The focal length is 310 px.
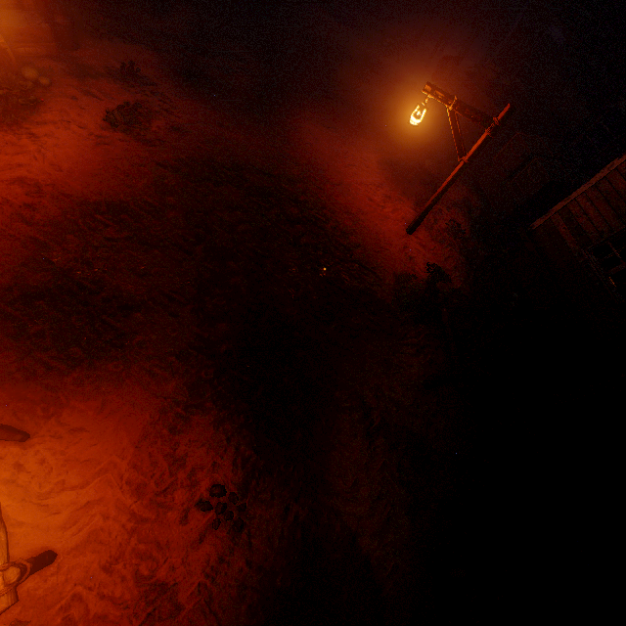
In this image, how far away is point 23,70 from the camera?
677cm

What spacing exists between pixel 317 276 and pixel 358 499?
4.29 m

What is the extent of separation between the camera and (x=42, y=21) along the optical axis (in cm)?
713

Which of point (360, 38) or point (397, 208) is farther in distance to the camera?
point (360, 38)

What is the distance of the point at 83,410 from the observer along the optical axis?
14.8ft

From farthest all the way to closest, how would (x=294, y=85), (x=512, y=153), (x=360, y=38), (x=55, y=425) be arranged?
1. (x=360, y=38)
2. (x=294, y=85)
3. (x=512, y=153)
4. (x=55, y=425)

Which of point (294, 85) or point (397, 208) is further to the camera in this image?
point (294, 85)

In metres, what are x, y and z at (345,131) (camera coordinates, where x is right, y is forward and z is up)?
(1.03, 9.86, 5.72)

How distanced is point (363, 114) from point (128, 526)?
40.4 feet

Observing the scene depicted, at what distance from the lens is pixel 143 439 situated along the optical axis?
15.0 ft

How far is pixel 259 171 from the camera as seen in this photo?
7.87 m

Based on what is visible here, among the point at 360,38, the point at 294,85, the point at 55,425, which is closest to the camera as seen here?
the point at 55,425

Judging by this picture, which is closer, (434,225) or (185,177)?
(185,177)

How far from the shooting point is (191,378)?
16.9ft

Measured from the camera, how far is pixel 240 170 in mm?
7672

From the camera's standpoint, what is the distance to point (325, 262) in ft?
23.4

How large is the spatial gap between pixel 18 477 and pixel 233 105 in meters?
9.38

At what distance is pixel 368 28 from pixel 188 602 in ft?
63.5

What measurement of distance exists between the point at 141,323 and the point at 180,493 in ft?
8.98

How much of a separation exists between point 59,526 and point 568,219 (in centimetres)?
1102

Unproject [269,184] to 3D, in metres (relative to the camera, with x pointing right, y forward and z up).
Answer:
(-1.08, 7.75, 3.19)

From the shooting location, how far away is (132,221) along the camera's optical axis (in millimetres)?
6137

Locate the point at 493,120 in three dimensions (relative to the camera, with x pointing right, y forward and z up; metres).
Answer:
(3.41, 5.92, 3.63)
